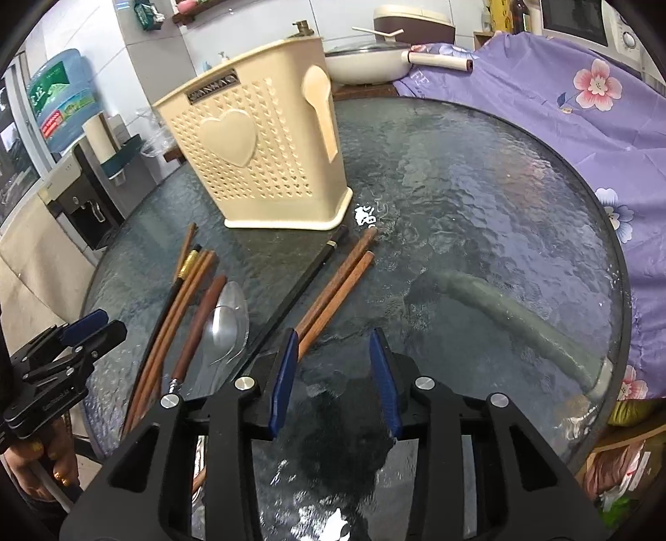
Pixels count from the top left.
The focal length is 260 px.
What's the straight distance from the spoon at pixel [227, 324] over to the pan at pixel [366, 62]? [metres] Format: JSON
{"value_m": 0.714}
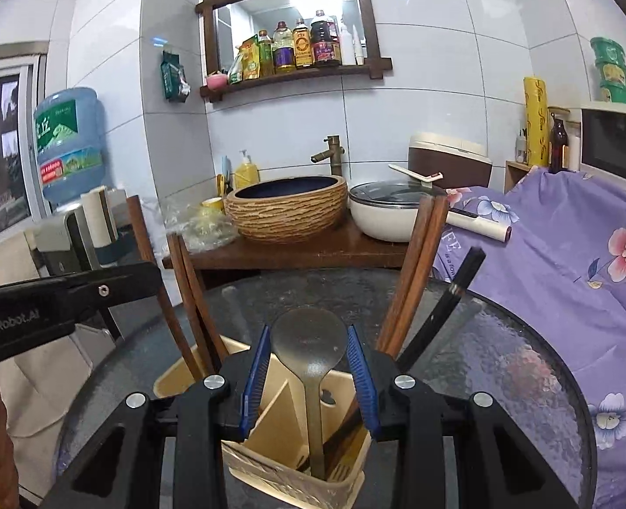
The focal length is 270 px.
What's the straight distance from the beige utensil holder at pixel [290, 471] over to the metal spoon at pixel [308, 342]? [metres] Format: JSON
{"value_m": 0.067}
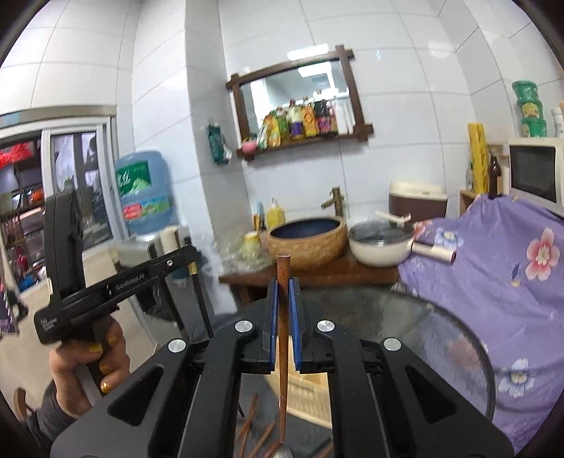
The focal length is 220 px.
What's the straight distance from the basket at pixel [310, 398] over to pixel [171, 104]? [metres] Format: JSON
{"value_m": 1.241}
